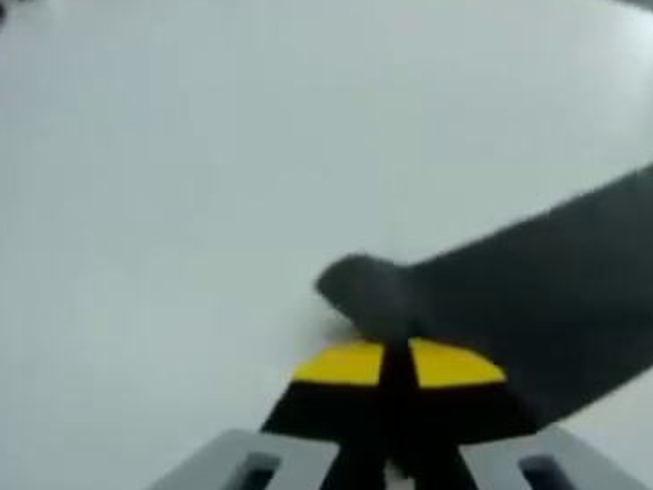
1. depth from camera for point (510, 45)
Use inches. Digits only.
13.7
2. In this photo, does point (618, 399) lie less than 10 inches from the point the shot was taken from? Write 1 for yes and 0 for no.
1
3. Which object, point (525, 272) or point (118, 208), has more distance to the camera?
point (118, 208)
